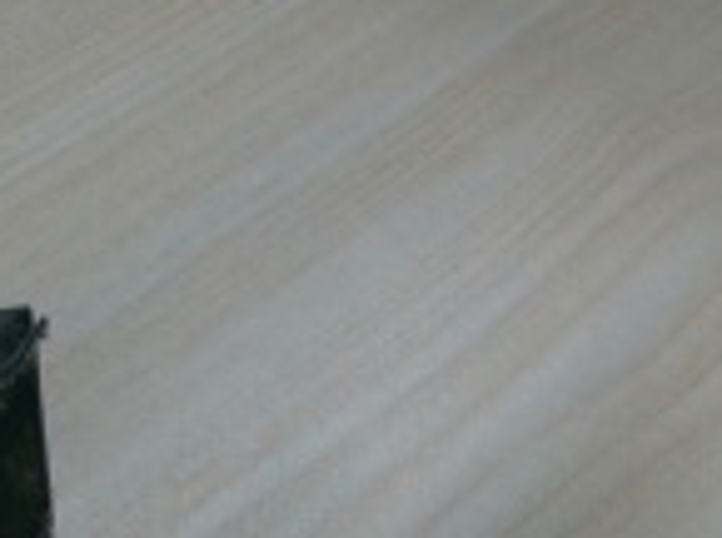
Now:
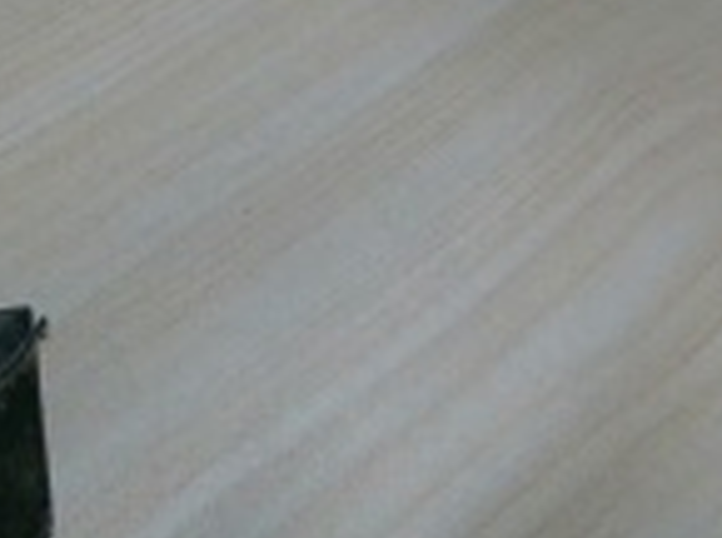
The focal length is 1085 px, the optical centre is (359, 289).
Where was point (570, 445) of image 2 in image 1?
[581, 467]
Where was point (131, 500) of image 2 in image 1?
[151, 517]
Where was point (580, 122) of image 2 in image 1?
[590, 148]
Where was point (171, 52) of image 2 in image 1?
[190, 75]
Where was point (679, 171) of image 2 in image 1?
[688, 198]
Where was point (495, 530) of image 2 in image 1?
out of view
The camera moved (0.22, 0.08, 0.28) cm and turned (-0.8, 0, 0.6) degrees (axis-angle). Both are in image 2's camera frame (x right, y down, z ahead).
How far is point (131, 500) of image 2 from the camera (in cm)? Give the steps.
Match in image 1: (151, 517)
Lens distortion: small
Corrected for the turn = (151, 517) rotated by (0.8, 0, -0.6) degrees = (154, 503)
Disparity in x = 154 − 131 = 23 px
Pixels from centre = 154 − 359 = -205 px
Depth = (focal length × move right − pixels from centre × move ahead) ÷ disparity = (1085 × 0.22 − (-205) × 0.28) ÷ 23 = (238.7 − (-57.4)) ÷ 23 = 296.1 ÷ 23 = 12.9 cm
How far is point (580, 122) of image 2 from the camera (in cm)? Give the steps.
Match in image 1: (590, 148)
Lens distortion: small
Corrected for the turn = (590, 148) rotated by (0.8, 0, -0.6) degrees = (589, 130)
Disparity in x = 589 − 580 = 9 px, too small to triangulate
Depth ≈ 17.0 cm
